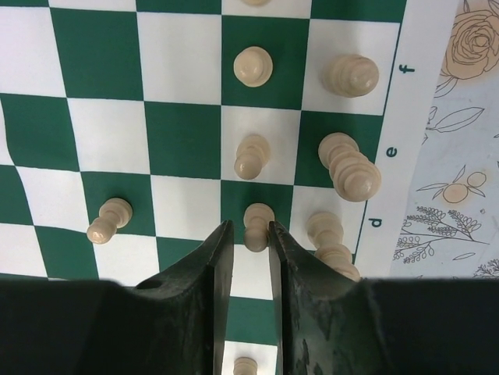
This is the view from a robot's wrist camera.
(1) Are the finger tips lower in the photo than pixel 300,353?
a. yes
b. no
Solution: b. no
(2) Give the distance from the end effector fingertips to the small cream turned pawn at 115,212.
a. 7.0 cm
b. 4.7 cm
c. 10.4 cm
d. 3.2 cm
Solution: a. 7.0 cm
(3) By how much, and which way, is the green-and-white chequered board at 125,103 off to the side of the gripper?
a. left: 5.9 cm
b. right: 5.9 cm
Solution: a. left: 5.9 cm
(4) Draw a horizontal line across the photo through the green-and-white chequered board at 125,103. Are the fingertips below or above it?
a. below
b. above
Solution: a. below
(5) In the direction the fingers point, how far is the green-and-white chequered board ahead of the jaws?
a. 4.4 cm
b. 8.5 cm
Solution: a. 4.4 cm
